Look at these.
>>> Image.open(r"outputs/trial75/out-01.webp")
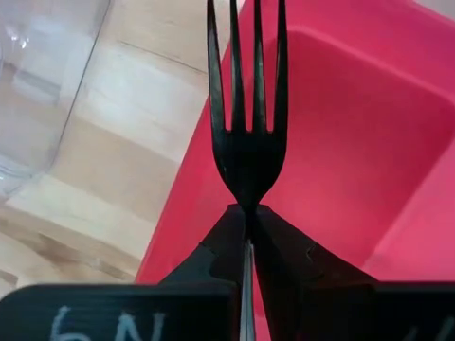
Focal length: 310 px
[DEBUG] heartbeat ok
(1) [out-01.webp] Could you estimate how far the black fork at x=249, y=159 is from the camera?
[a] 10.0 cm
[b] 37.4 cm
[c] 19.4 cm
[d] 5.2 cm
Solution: [a] 10.0 cm
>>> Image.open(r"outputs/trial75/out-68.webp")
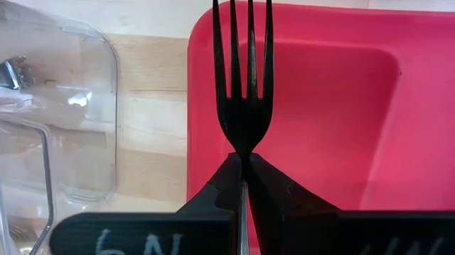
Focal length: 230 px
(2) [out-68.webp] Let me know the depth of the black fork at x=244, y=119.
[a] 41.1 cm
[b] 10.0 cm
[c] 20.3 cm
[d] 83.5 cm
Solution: [b] 10.0 cm
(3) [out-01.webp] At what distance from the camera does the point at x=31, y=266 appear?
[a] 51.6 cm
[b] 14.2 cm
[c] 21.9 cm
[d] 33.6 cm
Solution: [c] 21.9 cm
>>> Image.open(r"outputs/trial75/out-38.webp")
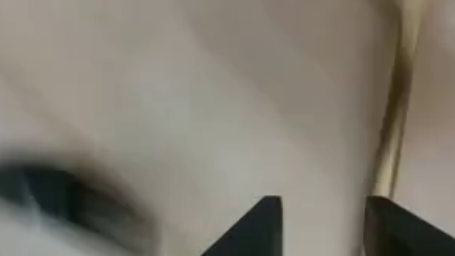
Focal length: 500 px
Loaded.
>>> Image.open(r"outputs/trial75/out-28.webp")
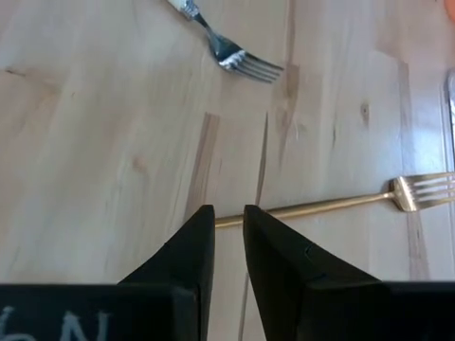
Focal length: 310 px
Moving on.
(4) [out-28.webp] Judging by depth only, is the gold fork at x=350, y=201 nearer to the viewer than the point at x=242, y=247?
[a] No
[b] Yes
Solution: [a] No
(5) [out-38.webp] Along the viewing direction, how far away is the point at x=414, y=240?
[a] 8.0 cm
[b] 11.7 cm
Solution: [a] 8.0 cm
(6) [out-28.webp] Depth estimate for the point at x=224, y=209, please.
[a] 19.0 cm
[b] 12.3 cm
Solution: [a] 19.0 cm
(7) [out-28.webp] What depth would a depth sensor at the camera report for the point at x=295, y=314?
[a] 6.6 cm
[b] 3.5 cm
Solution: [a] 6.6 cm
